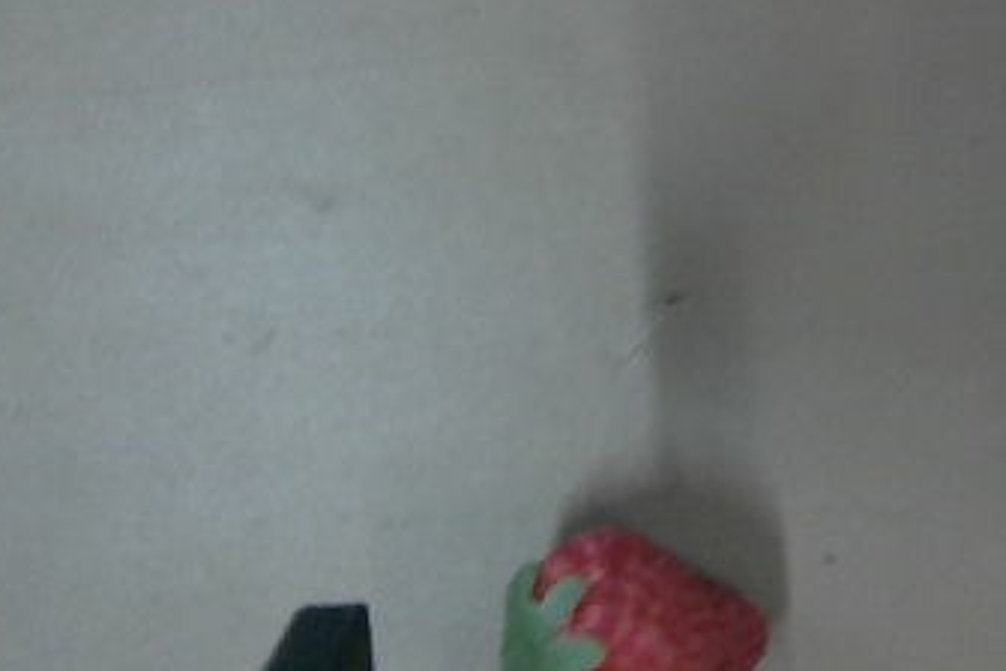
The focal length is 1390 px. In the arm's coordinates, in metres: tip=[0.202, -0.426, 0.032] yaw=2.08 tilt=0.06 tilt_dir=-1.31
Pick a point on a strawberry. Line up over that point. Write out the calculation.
Strawberry: at (633, 654)
Where the gripper would land: (785, 509)
Error right in the picture ≈ -0.020 m
Error up in the picture ≈ -0.011 m
Picture right, in the arm's axes = (cos(yaw), sin(yaw)) = (cos(2.08), sin(2.08)) = (-0.487, 0.873)
Picture up, in the arm's axes = (-sin(yaw), cos(yaw)) = (-0.873, -0.487)
Move = error right · picture right + error up · picture up = -0.020 · (-0.487, 0.873) + (-0.011) · (-0.873, -0.487) = (0.019, -0.012) m
Target = tip + move = (0.202, -0.426) + (0.019, -0.012) = (0.221, -0.438) m
Length of the move = √(0.019² + (-0.012)²) = 0.022 m
Lined up to begin with (within 0.02 m)? 0.022 ≥ 0.02, so no
